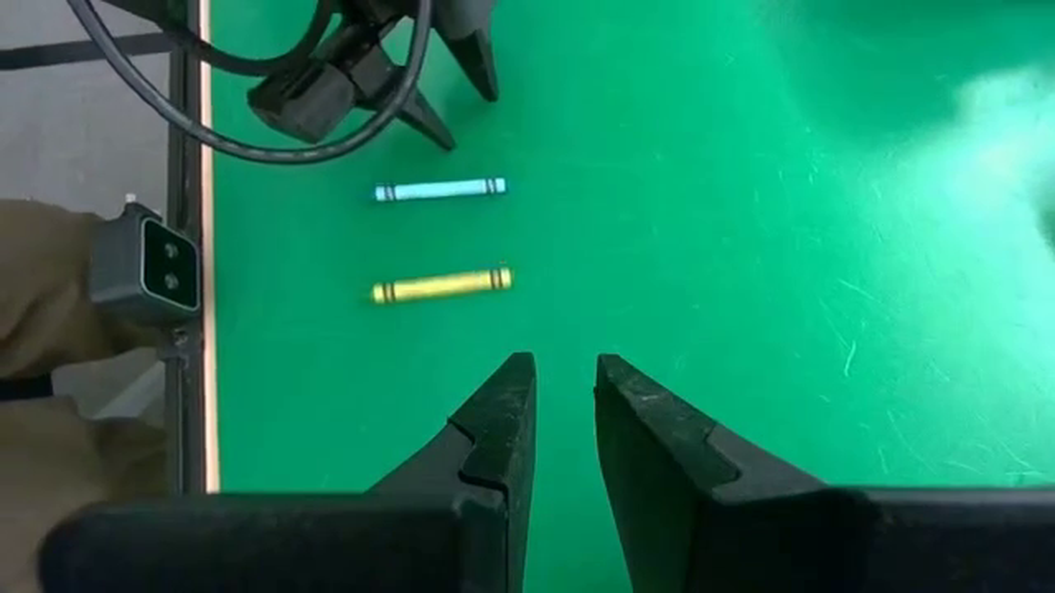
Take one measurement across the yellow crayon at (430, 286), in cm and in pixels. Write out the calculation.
Physical size ≈ 7.9 cm
Opposite edges: (372, 294), (511, 277)
Size in the image = √((511 - 372)² + (294 - 277)²) = 140 px
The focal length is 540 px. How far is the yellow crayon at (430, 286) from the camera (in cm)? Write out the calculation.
Depth = focal length · physical size / size in the image = 540 · 7.9 / 140 = 30.5 cm
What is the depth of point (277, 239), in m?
0.317
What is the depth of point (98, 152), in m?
1.305
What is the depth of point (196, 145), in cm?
33.7
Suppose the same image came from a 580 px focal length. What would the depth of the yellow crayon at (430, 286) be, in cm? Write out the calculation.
Depth = focal length · physical size / size in the image = 580 · 7.9 / 140 = 32.7 cm
